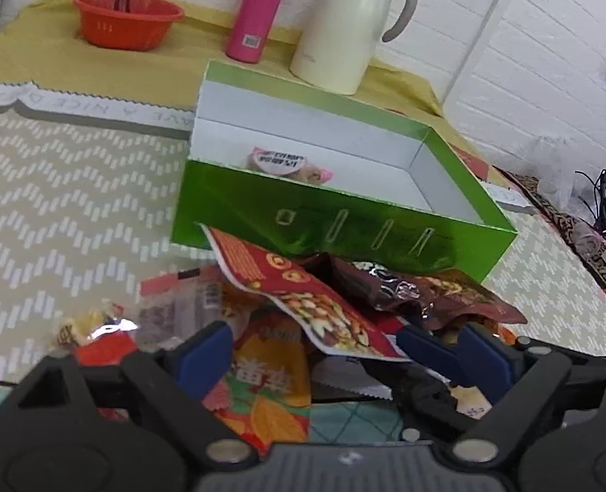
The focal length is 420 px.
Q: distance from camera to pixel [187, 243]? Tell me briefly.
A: Looks like 29.1 cm.
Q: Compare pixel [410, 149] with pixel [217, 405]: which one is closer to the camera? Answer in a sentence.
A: Pixel [217, 405] is closer to the camera.
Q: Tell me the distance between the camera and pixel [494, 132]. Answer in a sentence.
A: That's 98.0 cm.
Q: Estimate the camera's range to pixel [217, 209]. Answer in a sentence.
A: That's 27.5 cm.
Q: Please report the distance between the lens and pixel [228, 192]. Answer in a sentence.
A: The camera is 26.7 cm from pixel [228, 192].
